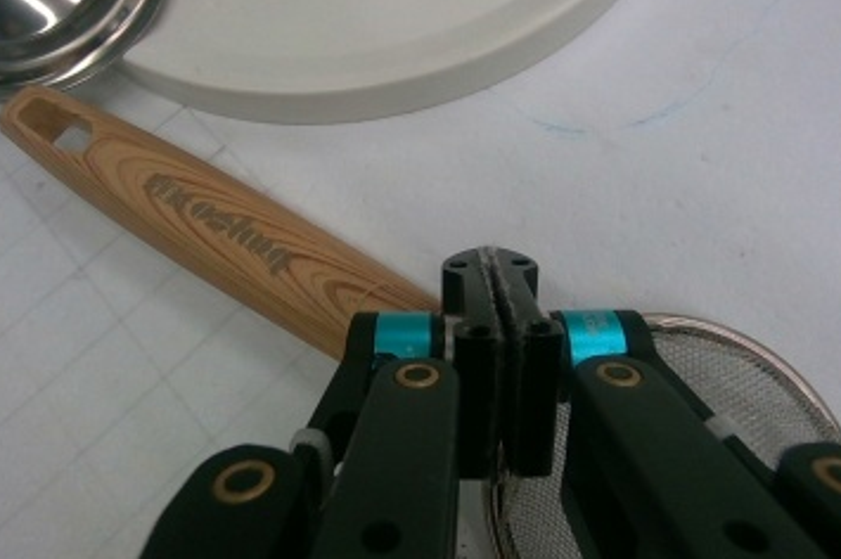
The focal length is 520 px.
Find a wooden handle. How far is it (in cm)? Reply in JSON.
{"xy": [214, 242], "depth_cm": 11.5}
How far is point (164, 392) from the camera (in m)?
0.119
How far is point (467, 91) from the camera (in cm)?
13.5
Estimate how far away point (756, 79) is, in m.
0.131
